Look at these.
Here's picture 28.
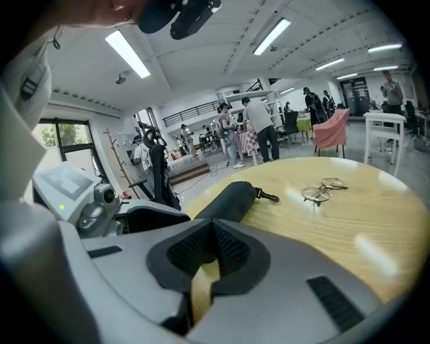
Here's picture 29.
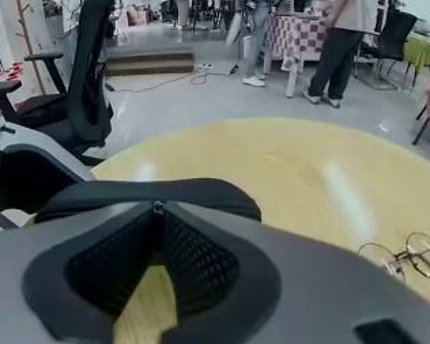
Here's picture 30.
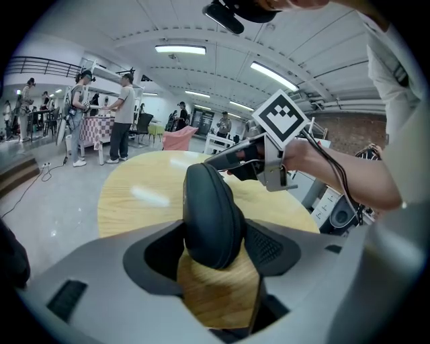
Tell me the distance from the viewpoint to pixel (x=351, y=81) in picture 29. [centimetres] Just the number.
244
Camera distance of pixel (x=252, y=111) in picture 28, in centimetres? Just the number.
173
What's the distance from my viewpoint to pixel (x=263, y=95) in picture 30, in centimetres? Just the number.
303
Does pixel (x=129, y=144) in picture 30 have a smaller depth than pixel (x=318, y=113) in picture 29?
No.
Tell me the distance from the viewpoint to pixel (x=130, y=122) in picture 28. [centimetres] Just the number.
308
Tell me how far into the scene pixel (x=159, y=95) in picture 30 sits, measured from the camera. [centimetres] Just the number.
458
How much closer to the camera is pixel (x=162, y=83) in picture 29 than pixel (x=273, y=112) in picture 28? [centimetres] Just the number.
89
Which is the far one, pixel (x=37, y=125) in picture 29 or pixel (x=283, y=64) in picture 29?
pixel (x=283, y=64) in picture 29
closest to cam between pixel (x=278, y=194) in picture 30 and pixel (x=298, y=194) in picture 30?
pixel (x=278, y=194) in picture 30
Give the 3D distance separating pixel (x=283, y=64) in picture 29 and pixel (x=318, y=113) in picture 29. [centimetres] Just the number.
55
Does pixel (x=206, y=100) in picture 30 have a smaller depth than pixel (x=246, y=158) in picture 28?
No.
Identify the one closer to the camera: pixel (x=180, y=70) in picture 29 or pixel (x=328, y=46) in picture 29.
pixel (x=328, y=46) in picture 29
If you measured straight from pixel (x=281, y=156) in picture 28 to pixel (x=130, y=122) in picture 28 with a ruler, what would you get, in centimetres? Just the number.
515
